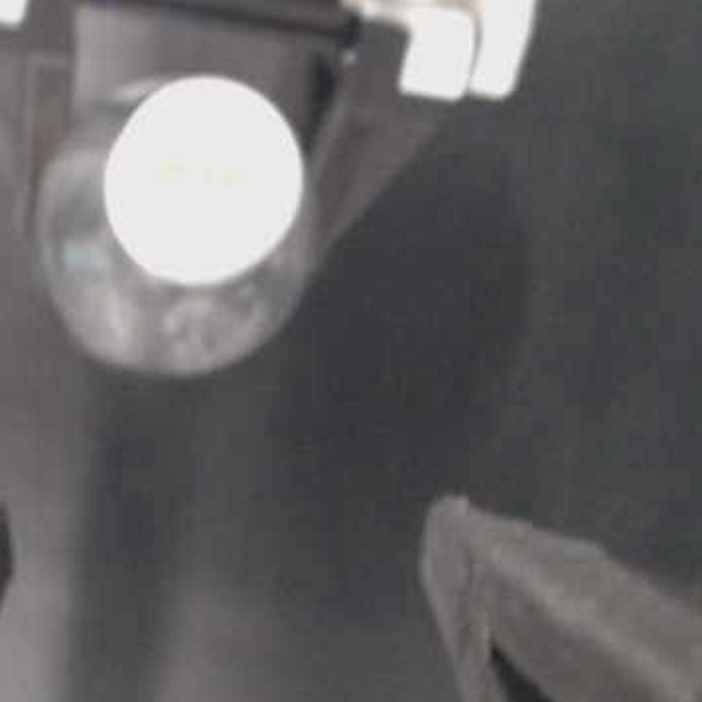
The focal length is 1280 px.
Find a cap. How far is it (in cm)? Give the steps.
Pixel: (202, 178)
Endpoints: (133, 113), (271, 251)
Size in pixels = sqrt((271 - 133)**2 + (251 - 113)**2) = 195 px
Real size ~ 3.4 cm
Depth = focal length * real size / size in pixels = 1280 * 3.4 / 195 = 22.3 cm
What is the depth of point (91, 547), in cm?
37.4
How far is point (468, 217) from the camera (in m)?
0.377
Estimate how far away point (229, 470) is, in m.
0.376
